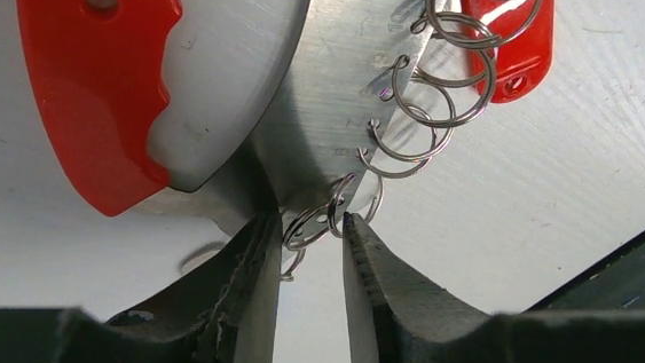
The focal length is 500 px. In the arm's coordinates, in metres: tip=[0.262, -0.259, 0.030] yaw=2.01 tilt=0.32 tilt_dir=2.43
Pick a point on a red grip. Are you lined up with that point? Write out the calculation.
Red grip: pixel (83, 45)
Spot straight below the gripper: (307, 215)
Gap right in the picture ≈ -0.045 m
Gap up in the picture ≈ 0.066 m
Picture right, in the arm's axes = (cos(yaw), sin(yaw)) = (cos(2.01), sin(2.01)) = (-0.425, 0.905)
Picture up, in the arm's axes = (-sin(yaw), cos(yaw)) = (-0.905, -0.425)
Move = gap right * picture right + gap up * picture up = -0.045 * (-0.425, 0.905) + 0.066 * (-0.905, -0.425) = (-0.041, -0.069) m
New position = tip + move = (0.262, -0.259) + (-0.041, -0.069) = (0.221, -0.328) m
Distance to move = sqrt((-0.041)^2 + (-0.069)^2) = 0.080 m
Lined up (within 0.02 m)? 0.080 >= 0.02, so no
